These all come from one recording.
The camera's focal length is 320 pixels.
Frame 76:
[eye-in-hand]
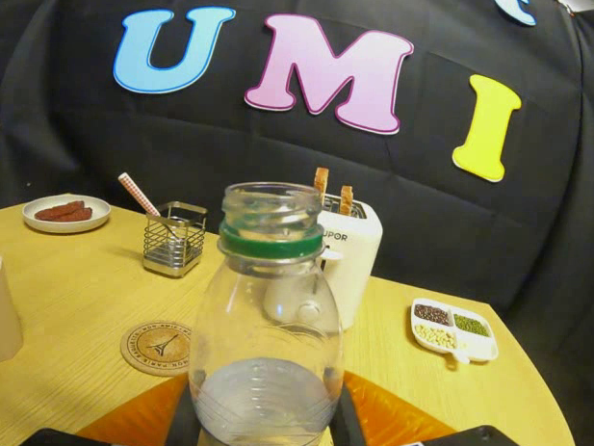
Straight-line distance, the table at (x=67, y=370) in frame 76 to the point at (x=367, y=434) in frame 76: twenty-six centimetres.
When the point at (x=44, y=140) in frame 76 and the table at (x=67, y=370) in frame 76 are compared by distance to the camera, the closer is the table at (x=67, y=370) in frame 76.
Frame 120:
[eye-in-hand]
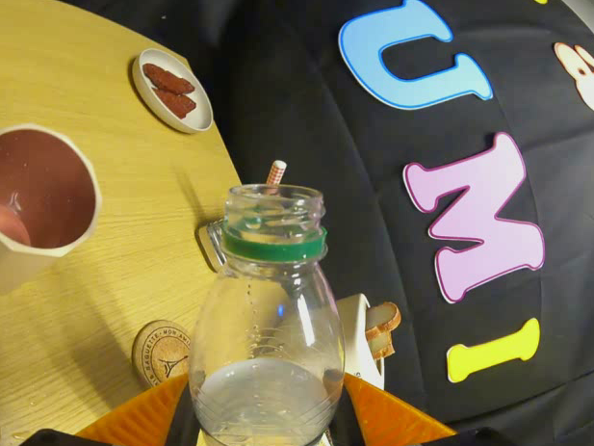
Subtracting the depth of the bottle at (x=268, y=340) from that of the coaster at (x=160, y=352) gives sixteen centimetres.
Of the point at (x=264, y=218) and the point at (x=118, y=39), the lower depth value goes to the point at (x=264, y=218).
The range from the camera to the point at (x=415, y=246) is sixty-four centimetres.
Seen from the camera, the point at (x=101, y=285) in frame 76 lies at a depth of thirty-four centimetres.
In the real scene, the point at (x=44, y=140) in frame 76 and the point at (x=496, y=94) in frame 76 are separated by one hundred twenty-seven centimetres, point to point.
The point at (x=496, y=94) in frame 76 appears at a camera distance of sixty centimetres.
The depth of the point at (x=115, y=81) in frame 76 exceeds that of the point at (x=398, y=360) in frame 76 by thirty-three centimetres.
